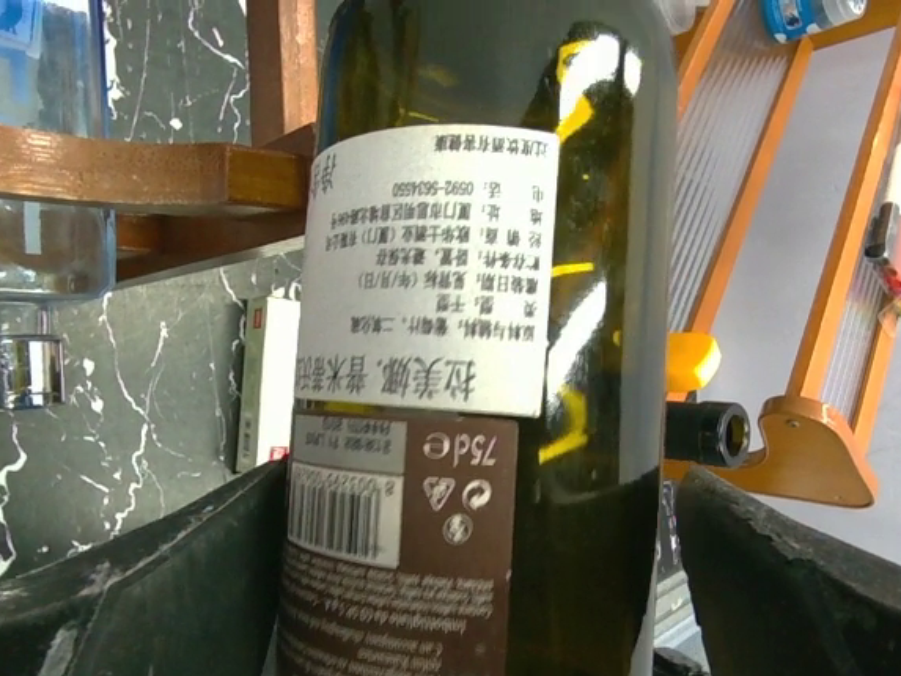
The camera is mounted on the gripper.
1. If the robot grabbed at the view's centre and missed the white box seen at [272, 310], on which side of the white box seen at [272, 310] did that attempt land, left or right?
Right
2. After the wrist spins the camera 360 degrees about its viewing axis, where does the rack seen at [208, 200] appear, left or right?
Left
